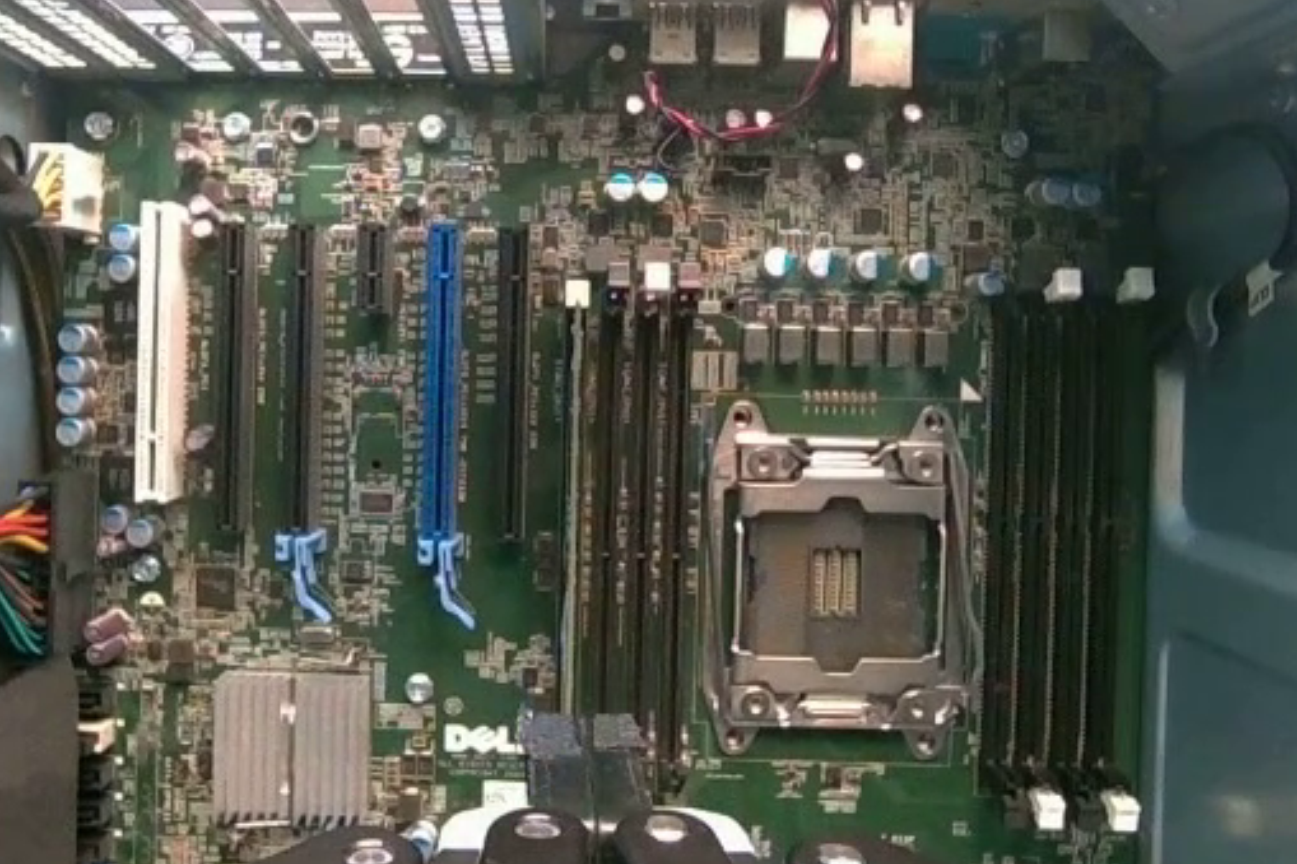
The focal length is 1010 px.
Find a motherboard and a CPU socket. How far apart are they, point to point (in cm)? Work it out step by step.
Motherboard: at (498, 409), depth: about 29.3 cm
CPU socket: at (831, 551), depth: about 29.3 cm
Offset across the image: about 10.6 cm
Depth offset = 29.3 - 29.3 = 0.0 cm
Distance = sqrt(offset across the image^2 + depth offset^2) = sqrt(10.6^2 + 0.0^2) = 10.6 cm
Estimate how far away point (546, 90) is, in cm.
29.9
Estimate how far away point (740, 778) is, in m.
0.297
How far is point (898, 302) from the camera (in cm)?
29.5
